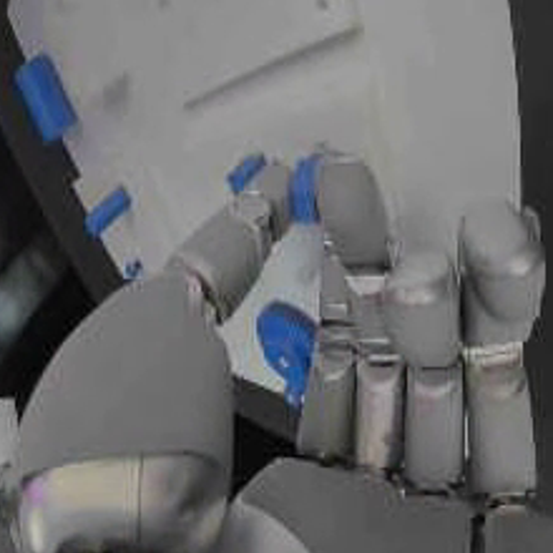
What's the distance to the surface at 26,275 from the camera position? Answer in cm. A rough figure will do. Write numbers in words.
Eighty-nine centimetres
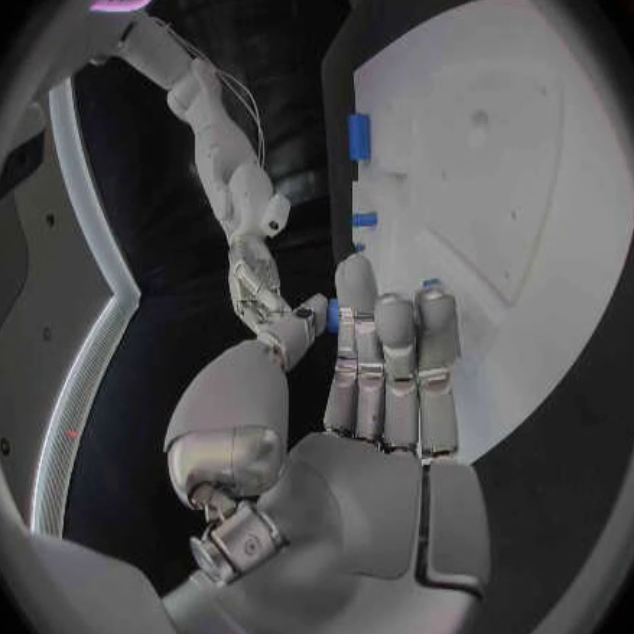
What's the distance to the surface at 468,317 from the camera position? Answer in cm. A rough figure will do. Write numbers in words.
Thirteen centimetres
